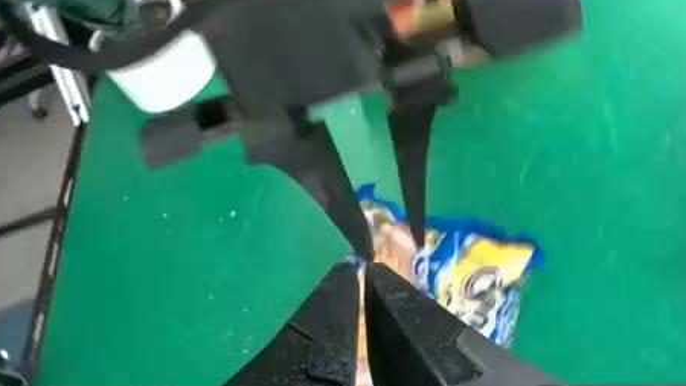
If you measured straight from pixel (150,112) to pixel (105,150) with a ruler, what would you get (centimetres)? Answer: Around 5.9 centimetres.
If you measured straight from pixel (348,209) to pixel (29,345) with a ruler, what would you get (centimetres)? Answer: Around 31.0 centimetres.
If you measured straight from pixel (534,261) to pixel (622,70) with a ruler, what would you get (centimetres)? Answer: Around 16.3 centimetres.
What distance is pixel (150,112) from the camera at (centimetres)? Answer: 50.2 centimetres.
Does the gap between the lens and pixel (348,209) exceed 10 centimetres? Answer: Yes
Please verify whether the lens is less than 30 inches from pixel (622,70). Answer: Yes
